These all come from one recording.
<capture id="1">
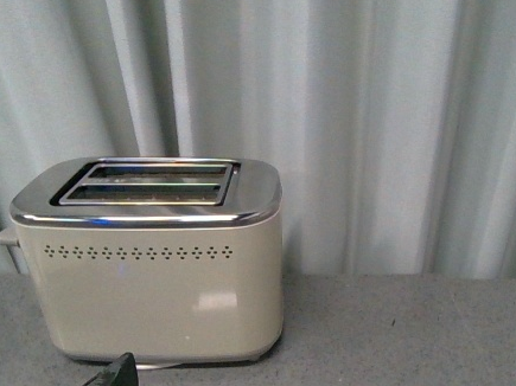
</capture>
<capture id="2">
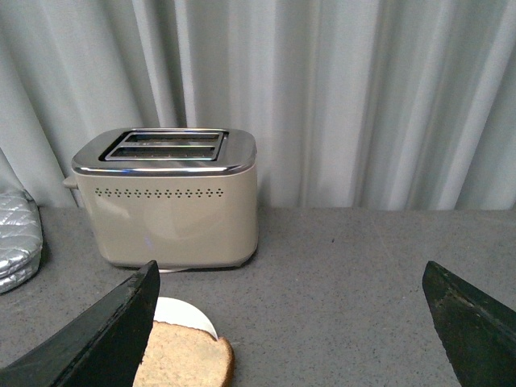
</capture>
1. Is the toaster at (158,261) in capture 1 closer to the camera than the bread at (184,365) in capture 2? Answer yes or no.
no
